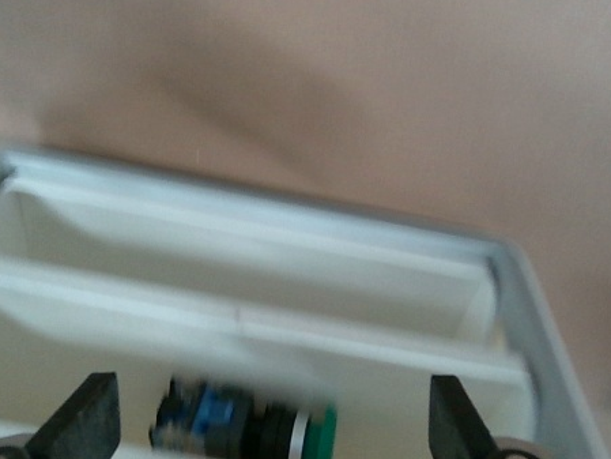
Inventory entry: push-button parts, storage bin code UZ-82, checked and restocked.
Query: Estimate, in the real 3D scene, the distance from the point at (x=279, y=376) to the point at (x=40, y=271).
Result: distance from the point at (x=279, y=376) to the point at (x=40, y=271) is roughly 10.8 centimetres
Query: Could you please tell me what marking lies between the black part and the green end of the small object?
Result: There is a pale, whitish band between them.
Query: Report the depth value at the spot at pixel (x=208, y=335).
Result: Measured from the camera, the spot at pixel (x=208, y=335) is 21.4 centimetres away.
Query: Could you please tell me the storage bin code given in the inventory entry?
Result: The storage bin code is UZ-82.
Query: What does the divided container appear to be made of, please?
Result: Probably plastic
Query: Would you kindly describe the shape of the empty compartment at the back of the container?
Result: It is long, narrow and roughly rectangular.
